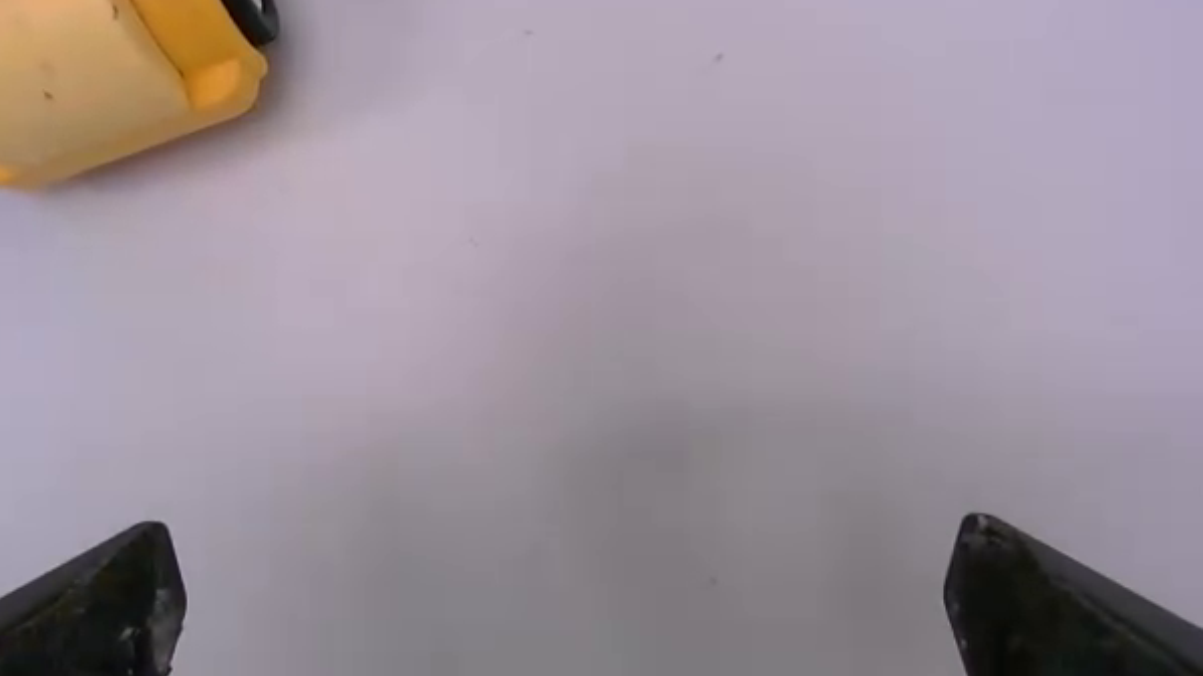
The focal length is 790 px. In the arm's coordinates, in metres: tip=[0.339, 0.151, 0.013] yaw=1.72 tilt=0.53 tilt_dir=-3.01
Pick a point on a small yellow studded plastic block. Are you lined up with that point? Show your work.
Small yellow studded plastic block: at (83, 43)
Spot straight below the gripper: (565, 483)
Error right in the picture ~ -0.070 m
Error up in the picture ~ 0.070 m
Picture right, in the arm's axes = (cos(yaw), sin(yaw)) = (cos(1.72), sin(1.72)) = (-0.149, 0.989)
Picture up, in the arm's axes = (-sin(yaw), cos(yaw)) = (-0.989, -0.149)
Move = error right * picture right + error up * picture up = -0.070 * (-0.149, 0.989) + 0.070 * (-0.989, -0.149) = (-0.059, -0.080) m
Target = tip + move = (0.339, 0.151) + (-0.059, -0.080) = (0.280, 0.071) m
Distance to move = sqrt((-0.059)**2 + (-0.080)**2) = 0.099 m
Lined up (within 0.02 m)? 0.099 >= 0.02, so no
